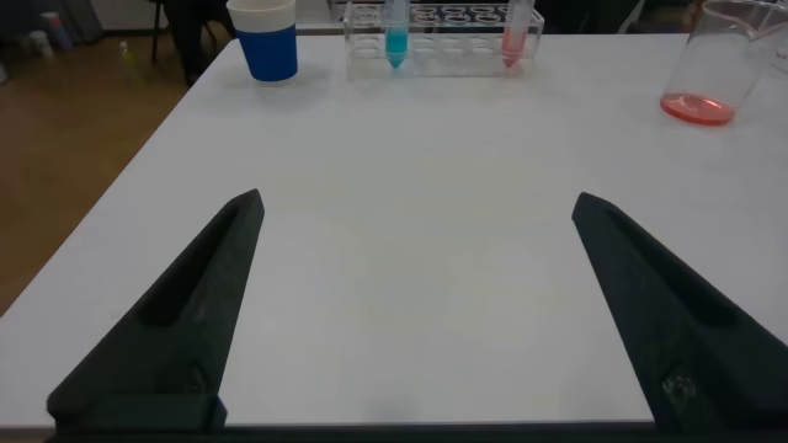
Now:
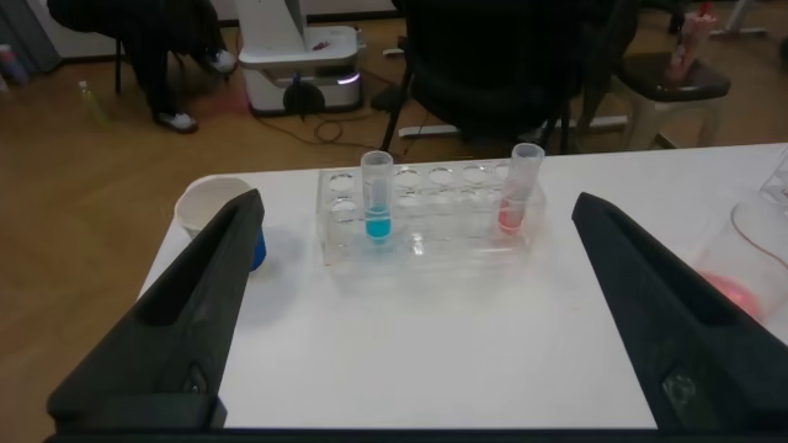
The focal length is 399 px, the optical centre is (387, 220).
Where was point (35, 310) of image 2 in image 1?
[70, 229]
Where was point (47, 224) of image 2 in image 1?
[84, 162]
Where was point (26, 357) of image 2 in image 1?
hidden
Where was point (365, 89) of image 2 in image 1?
hidden
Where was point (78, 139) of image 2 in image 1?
[115, 96]
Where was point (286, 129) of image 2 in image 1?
hidden
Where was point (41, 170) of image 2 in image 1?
[81, 119]
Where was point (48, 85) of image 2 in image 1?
[90, 52]
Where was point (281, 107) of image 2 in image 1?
hidden
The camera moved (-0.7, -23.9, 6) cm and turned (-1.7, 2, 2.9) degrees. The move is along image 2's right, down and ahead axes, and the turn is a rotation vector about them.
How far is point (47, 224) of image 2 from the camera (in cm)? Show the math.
Match in image 1: (84, 162)
Lens distortion: small
With the camera's turn undone = (84, 162) rotated by (1.7, -2, -2.9) degrees = (57, 164)
Disparity in y = 164 - 224 = -60 px
Pixels from centre = 164 - 220 = -56 px
Depth = (focal length * move down - pixels from centre * move ahead) / disparity = (399 * (-23.9) - (-56) * 6) / (-60) = (-9536.1 - (-336)) / (-60) = -9200.1 / (-60) = 153.3 cm
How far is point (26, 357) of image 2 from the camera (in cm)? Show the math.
Match in image 1: hidden, so can't triangulate
Depth ~ 112.2 cm
